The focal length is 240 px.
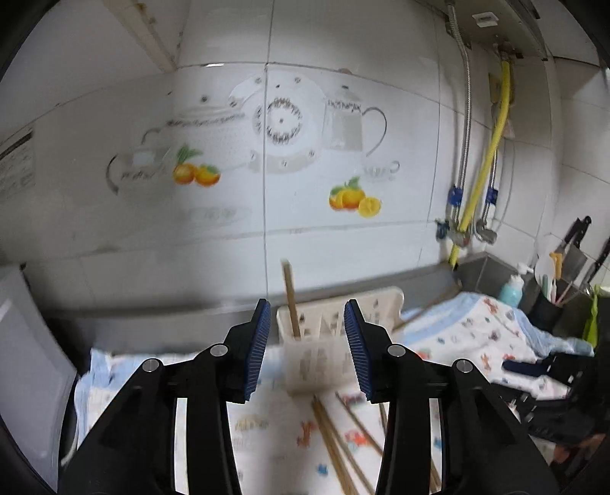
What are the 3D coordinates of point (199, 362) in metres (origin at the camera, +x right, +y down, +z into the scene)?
(-0.039, 0.042, 0.071)

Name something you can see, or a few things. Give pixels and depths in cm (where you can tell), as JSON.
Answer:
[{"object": "blue bottle", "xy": [511, 288]}, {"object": "cream slotted utensil holder", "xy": [381, 301], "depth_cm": 35.7}]

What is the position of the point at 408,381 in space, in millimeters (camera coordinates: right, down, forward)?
(32, 43, 60)

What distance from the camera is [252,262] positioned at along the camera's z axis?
1.166 feet

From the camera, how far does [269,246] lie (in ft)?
1.163

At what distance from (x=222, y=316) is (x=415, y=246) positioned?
0.396 meters

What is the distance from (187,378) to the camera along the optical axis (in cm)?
6.5

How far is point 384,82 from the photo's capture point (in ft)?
0.984

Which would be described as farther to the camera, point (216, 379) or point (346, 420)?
point (346, 420)

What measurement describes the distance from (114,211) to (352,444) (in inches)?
18.54

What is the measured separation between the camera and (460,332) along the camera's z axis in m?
0.430

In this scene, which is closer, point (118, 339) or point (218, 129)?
point (218, 129)

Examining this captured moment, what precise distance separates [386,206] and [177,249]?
350 mm

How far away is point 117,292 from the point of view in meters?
0.293

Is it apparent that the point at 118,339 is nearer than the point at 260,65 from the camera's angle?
No

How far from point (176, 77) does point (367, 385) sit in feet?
1.177

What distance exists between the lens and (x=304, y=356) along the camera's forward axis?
27.5cm

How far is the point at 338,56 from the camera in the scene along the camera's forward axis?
263 millimetres
